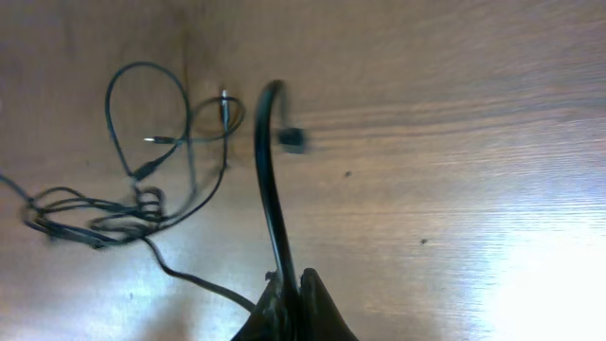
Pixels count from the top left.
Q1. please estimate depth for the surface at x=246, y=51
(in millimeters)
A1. Close to 309 millimeters.

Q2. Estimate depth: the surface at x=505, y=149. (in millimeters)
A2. Close to 255 millimeters.

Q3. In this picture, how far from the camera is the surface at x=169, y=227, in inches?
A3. Approximately 15.0 inches.

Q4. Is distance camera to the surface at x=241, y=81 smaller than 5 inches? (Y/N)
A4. N

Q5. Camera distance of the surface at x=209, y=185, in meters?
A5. I'd say 0.352 meters.

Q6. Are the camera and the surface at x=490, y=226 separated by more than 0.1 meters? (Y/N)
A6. Y

